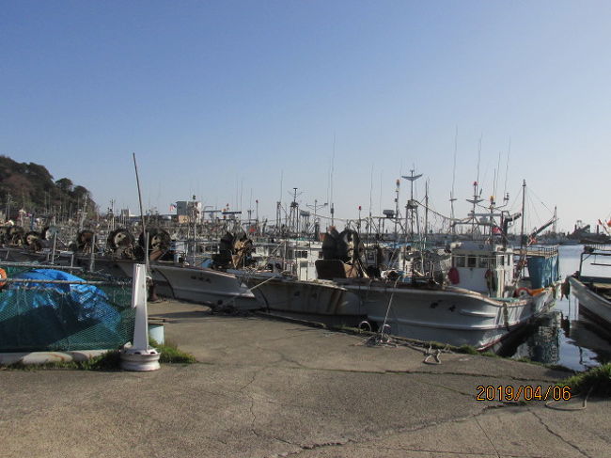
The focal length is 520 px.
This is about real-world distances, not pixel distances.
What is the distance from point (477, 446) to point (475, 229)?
21.0m

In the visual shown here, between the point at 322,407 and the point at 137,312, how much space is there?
3.19 m

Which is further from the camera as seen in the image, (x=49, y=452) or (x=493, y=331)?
(x=493, y=331)

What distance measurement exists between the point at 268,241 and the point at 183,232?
12.9m

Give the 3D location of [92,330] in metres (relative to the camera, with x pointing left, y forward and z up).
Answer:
(3.27, 7.91, -1.56)

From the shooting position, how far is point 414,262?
2002 centimetres

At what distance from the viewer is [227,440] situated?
16.2 feet

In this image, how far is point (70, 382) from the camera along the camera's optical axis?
21.8 ft

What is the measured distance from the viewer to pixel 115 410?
561 cm

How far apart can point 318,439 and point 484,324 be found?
1281 cm

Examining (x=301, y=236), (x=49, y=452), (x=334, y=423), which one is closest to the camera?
(x=49, y=452)

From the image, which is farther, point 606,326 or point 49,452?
point 606,326

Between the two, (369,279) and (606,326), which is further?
(606,326)

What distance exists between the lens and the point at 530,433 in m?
5.39

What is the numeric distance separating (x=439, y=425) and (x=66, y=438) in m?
3.76

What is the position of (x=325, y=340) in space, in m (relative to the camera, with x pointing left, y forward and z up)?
(-0.42, 10.62, -2.31)

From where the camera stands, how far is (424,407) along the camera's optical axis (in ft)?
20.2

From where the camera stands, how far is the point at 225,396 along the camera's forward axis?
629cm

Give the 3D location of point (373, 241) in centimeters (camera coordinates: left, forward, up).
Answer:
(-391, 2956, -70)

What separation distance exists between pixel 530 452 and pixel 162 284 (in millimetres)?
21271

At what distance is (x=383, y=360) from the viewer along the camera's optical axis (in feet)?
29.2

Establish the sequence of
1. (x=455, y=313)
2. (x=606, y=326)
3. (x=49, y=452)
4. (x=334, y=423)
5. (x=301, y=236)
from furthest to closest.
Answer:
1. (x=301, y=236)
2. (x=606, y=326)
3. (x=455, y=313)
4. (x=334, y=423)
5. (x=49, y=452)

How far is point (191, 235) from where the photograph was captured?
3434 centimetres
